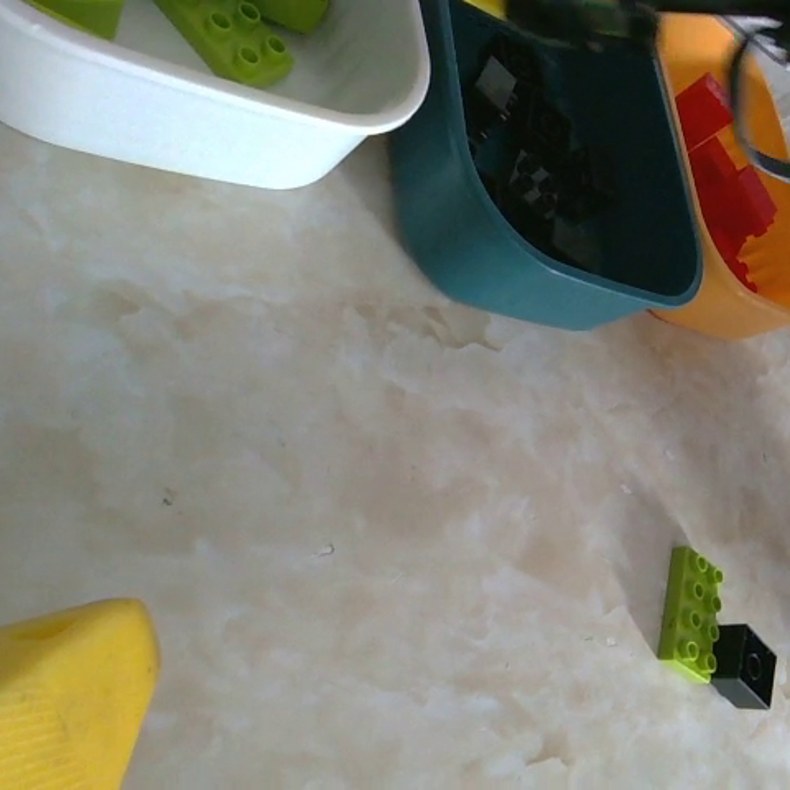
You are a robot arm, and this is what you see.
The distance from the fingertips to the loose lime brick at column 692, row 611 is 10.9 inches.
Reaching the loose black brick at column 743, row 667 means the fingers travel 5.3 inches right, 7.7 inches down and 6.6 inches forward.
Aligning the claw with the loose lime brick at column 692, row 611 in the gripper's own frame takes 4.4 inches right and 6.8 inches down.
